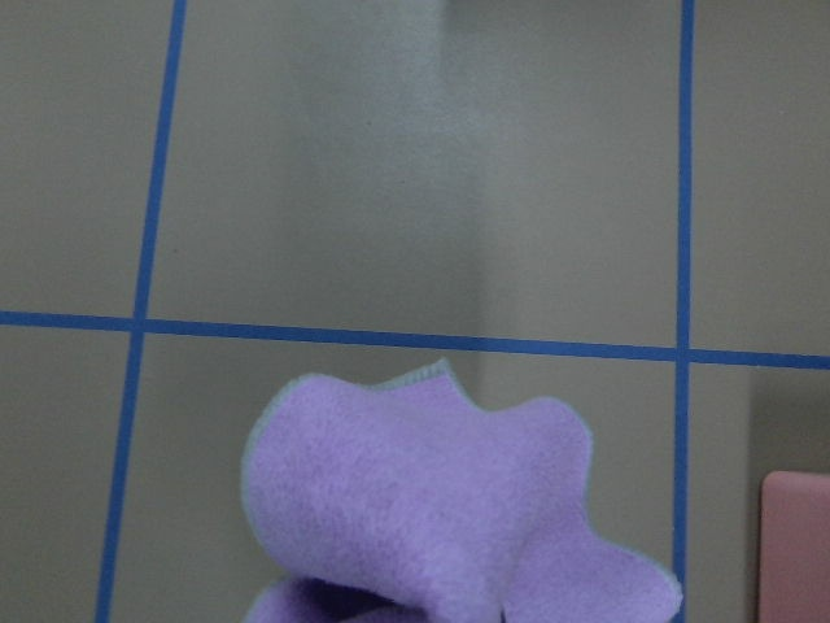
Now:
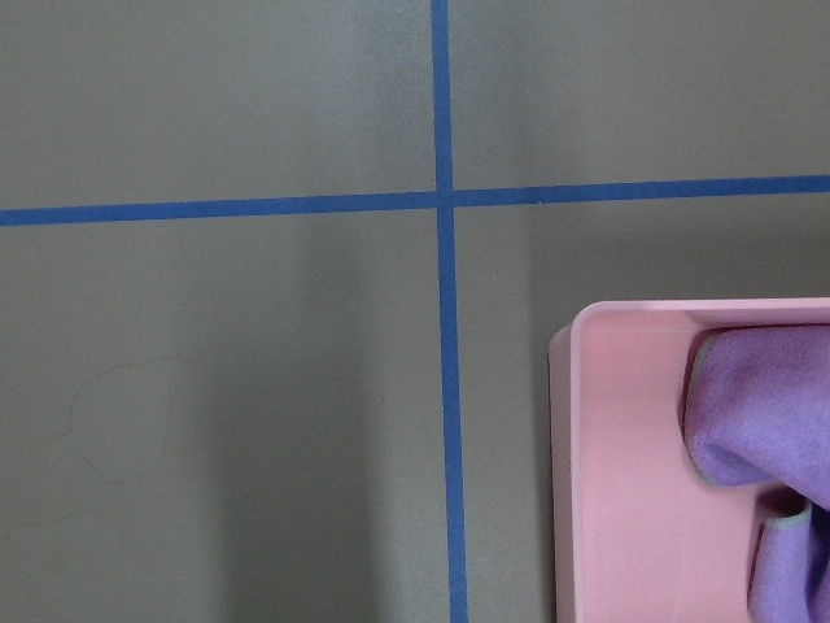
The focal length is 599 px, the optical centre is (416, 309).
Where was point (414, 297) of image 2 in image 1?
[652, 435]
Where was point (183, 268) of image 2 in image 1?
hidden
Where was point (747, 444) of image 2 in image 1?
out of view
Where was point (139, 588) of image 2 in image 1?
out of view
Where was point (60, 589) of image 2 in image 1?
out of view
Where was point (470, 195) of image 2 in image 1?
[703, 354]
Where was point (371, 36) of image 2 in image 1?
[630, 215]
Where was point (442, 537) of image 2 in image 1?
out of view
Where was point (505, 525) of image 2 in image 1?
out of view
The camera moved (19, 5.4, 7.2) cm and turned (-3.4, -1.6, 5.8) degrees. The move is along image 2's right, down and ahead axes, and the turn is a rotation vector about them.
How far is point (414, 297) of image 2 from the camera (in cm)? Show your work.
Same point in image 1: (652, 435)
Lens distortion: small
Without the rotation = (652, 435) rotated by (3.4, 1.6, -5.8) degrees = (679, 374)
Parallax in x = 679 − 414 = 265 px
Pixels from centre = 679 − 416 = 263 px
Depth = (focal length × move right − pixels from centre × move ahead) ÷ parallax = (599 × 19 − 263 × 7.2) ÷ 265 = (11381 − 1893.6) ÷ 265 = 9487.4 ÷ 265 = 35.8 cm
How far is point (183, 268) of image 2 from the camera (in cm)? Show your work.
Same point in image 1: hidden, so can't triangulate
Depth ≈ 36.2 cm
